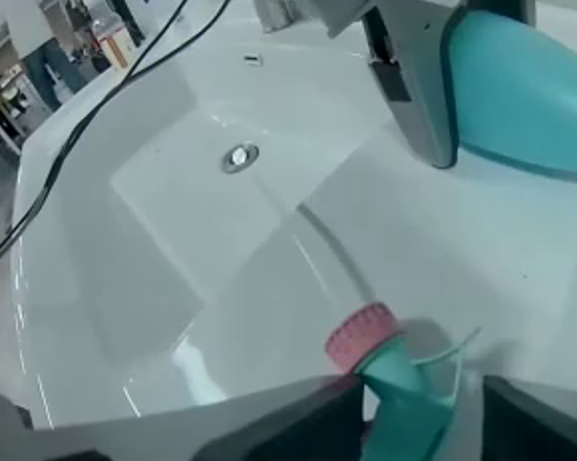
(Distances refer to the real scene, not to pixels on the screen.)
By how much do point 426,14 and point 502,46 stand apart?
4.8cm

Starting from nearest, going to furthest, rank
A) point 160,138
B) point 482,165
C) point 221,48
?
1. point 482,165
2. point 221,48
3. point 160,138

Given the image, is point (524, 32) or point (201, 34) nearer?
point (524, 32)

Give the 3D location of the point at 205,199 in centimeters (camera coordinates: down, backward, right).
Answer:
(-4.7, -49.2, -12.8)

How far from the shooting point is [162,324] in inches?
14.69

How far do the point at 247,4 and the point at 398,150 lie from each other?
0.55m

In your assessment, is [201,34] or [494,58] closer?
[494,58]

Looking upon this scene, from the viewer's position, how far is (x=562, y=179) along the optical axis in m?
0.12

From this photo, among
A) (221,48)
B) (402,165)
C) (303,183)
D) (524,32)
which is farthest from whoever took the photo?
(221,48)

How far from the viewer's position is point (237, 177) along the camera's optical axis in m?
0.49

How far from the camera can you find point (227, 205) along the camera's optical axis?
1.520 ft

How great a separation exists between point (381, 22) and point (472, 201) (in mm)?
106

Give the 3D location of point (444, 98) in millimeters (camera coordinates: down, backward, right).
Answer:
(-71, -133, 76)

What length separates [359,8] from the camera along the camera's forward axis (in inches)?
4.34

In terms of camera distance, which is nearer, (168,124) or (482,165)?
(482,165)

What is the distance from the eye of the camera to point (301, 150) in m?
0.46

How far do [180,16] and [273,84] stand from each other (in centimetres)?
36.3

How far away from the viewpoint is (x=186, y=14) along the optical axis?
2.074ft

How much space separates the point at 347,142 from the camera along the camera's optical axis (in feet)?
1.34

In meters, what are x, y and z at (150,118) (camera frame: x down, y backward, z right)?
(-0.230, -0.654, -0.306)

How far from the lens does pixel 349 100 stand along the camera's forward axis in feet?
1.23

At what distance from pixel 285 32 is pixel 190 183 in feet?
0.93

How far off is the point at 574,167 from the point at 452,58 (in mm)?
90
